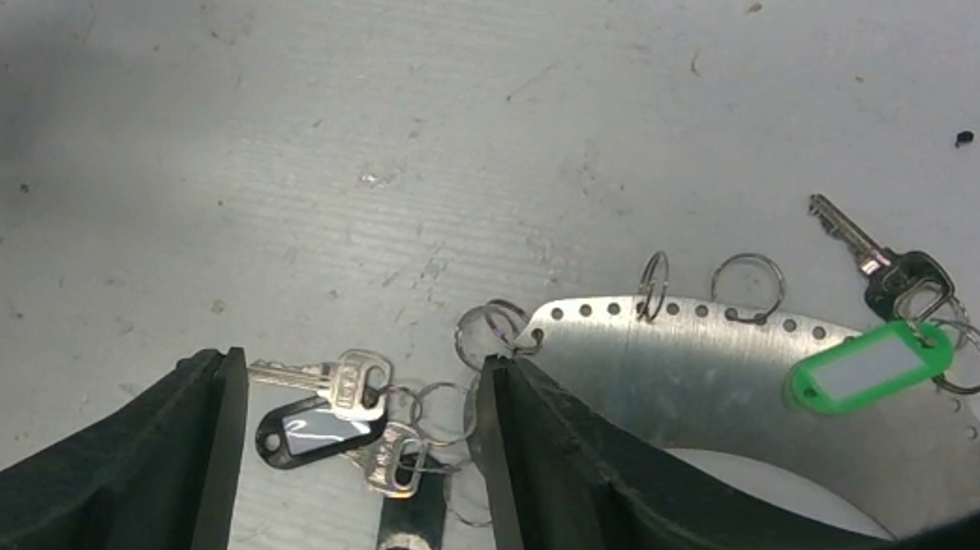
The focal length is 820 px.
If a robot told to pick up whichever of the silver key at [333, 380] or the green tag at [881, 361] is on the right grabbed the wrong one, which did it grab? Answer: the silver key
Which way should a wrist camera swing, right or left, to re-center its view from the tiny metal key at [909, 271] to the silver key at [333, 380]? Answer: left
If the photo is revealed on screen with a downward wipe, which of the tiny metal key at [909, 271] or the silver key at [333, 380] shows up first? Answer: the tiny metal key
